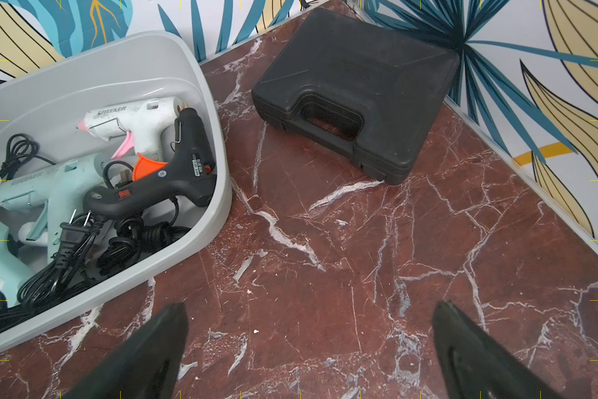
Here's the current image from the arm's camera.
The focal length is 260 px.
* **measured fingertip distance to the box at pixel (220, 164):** 219mm
